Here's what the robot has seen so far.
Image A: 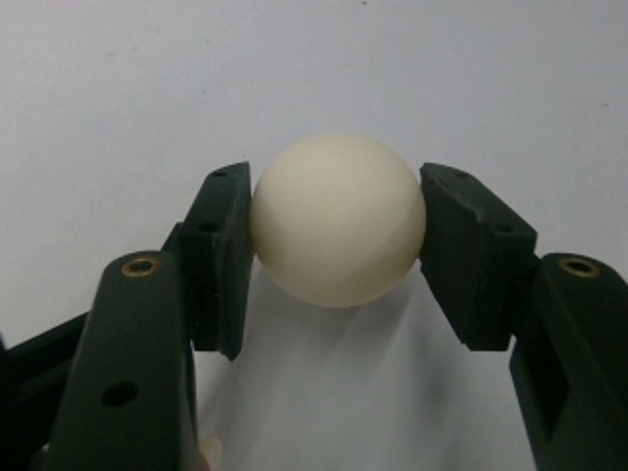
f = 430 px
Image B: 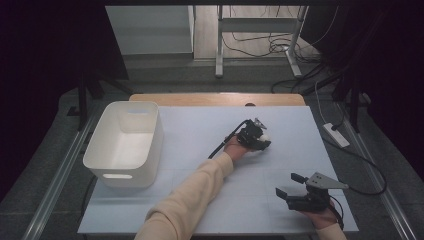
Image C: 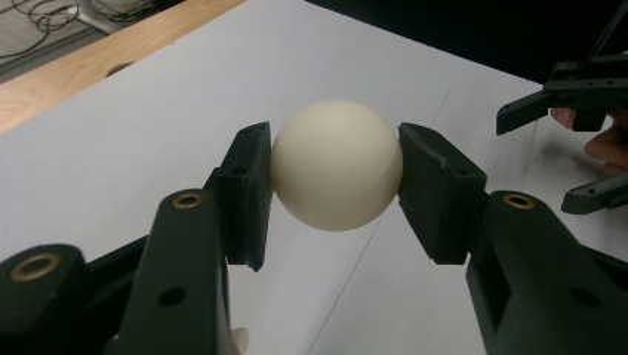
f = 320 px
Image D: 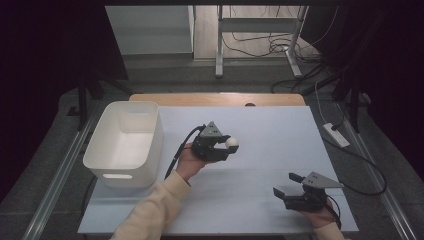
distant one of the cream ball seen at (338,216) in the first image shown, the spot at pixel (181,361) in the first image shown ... The cream ball seen at (338,216) in the first image shown.
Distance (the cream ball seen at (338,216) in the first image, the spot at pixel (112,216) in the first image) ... 79 millimetres.
